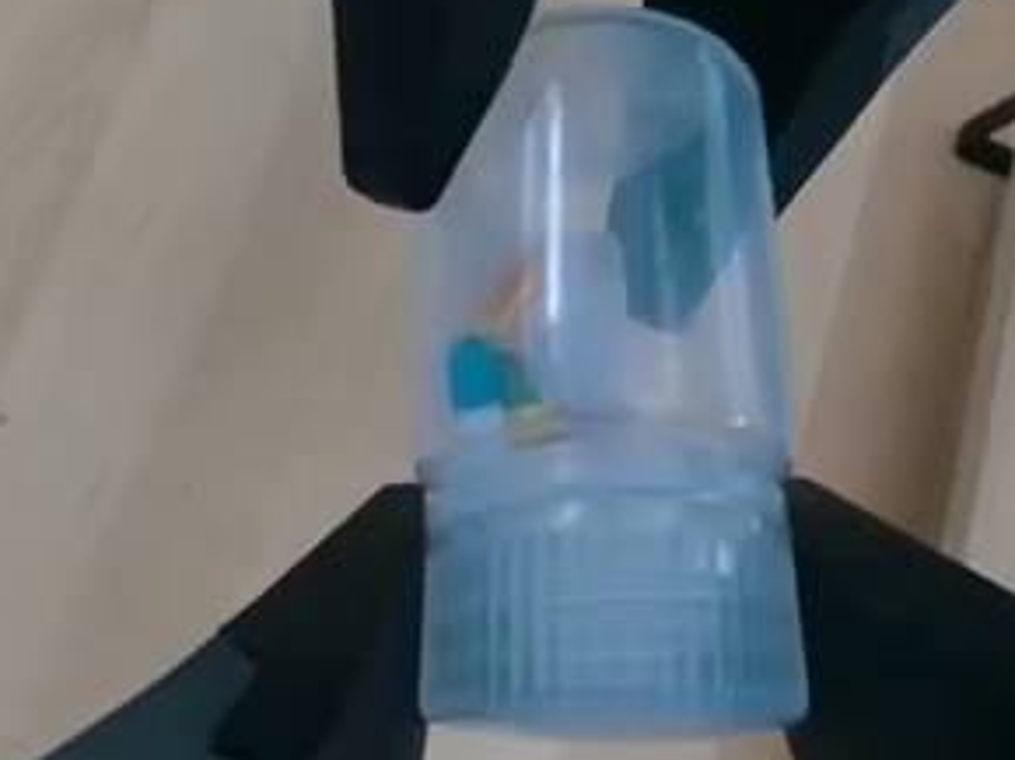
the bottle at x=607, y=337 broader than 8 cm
no

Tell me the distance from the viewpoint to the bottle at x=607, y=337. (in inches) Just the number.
3.5

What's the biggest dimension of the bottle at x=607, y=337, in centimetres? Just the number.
6.2

